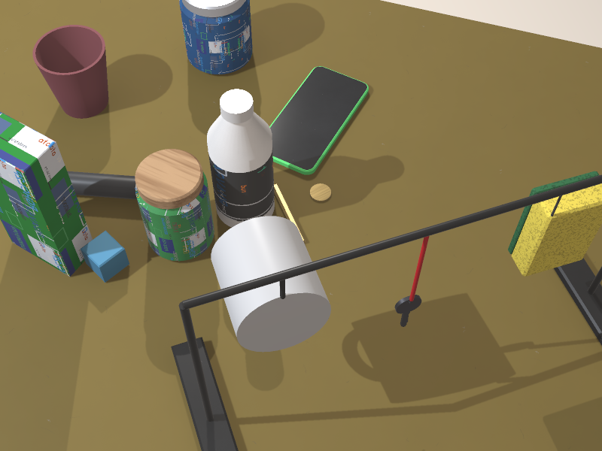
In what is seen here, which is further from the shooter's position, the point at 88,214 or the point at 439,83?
the point at 439,83

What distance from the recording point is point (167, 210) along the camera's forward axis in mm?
748

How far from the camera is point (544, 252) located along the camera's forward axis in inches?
26.50

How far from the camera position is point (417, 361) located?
29.91 inches

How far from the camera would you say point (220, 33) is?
910 mm

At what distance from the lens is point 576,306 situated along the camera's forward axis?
794 mm

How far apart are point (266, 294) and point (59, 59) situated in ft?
1.565

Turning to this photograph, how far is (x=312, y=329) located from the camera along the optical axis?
2.076 feet

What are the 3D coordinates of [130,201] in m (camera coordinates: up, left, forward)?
(0.025, 0.181, 0.862)

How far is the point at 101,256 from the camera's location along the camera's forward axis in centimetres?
78.7

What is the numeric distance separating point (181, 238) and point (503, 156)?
14.58 inches

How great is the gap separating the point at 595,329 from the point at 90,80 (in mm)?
577

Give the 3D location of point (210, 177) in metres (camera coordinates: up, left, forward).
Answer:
(0.053, 0.098, 0.882)

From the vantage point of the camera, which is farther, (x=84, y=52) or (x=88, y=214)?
(x=84, y=52)

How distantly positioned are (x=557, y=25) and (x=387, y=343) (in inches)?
57.84

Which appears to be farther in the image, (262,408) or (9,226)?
(9,226)

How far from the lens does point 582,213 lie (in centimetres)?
63.9
